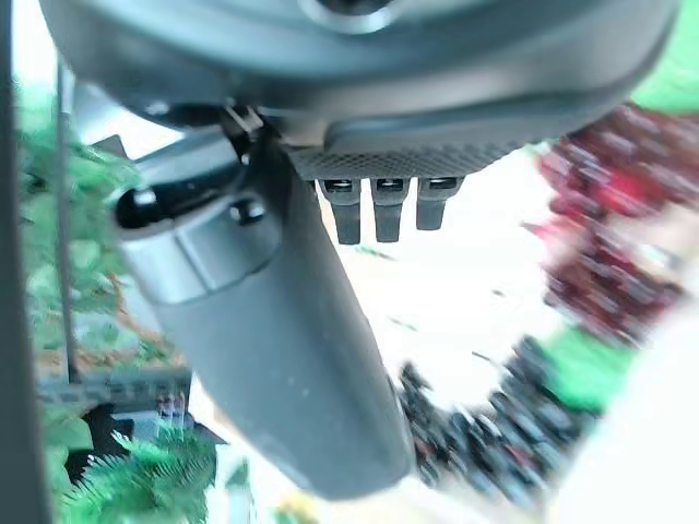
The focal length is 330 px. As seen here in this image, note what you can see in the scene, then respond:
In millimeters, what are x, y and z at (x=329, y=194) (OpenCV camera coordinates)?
(-8, -31, 134)

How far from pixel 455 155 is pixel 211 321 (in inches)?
2.37

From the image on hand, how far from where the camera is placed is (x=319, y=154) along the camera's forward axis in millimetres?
74

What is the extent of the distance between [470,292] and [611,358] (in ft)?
0.37

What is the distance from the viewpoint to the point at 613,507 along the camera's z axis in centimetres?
22.7

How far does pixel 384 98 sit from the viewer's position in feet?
0.16

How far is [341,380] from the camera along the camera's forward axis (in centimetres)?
7.1

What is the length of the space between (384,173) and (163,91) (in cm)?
5.6

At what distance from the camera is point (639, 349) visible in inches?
9.37

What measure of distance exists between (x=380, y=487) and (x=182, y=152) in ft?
0.32

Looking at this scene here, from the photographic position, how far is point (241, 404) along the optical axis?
6.6 centimetres

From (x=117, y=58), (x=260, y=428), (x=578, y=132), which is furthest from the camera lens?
(x=578, y=132)

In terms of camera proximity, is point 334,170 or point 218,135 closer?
point 218,135

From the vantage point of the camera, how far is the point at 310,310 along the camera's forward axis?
0.207 ft

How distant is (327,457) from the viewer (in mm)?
78

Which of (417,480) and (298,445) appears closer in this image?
(298,445)

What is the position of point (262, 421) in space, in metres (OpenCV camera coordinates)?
(-0.018, 0.031, 0.069)

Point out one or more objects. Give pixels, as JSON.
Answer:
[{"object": "red grapes", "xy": [613, 241]}]
